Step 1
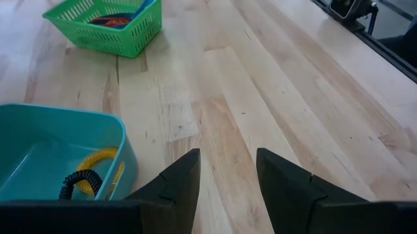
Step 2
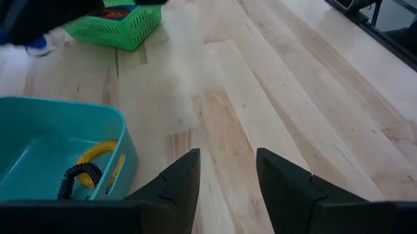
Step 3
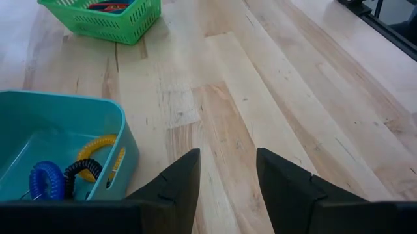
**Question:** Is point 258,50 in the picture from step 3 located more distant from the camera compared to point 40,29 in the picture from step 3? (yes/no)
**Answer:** no

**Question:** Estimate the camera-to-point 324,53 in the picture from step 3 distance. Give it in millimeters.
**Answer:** 276mm

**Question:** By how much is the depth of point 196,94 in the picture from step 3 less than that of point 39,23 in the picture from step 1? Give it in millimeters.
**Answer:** 156mm

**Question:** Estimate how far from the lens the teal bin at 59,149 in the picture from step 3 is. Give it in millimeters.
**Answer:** 223mm

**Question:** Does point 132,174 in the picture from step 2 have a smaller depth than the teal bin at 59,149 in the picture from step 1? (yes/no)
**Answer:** yes

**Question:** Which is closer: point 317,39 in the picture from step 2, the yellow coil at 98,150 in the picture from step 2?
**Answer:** the yellow coil at 98,150 in the picture from step 2

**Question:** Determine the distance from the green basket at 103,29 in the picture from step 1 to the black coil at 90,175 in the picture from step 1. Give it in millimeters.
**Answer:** 200mm

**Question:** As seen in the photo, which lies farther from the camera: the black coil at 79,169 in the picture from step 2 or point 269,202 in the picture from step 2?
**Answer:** the black coil at 79,169 in the picture from step 2

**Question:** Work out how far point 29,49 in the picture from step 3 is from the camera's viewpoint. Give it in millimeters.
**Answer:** 333mm

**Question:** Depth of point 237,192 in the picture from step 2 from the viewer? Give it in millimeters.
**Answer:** 192mm

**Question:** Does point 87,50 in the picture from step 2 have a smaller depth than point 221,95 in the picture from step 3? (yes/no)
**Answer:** no

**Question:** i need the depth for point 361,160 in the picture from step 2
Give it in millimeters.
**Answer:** 200mm

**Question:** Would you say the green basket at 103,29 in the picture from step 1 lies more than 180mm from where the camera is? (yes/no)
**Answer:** yes

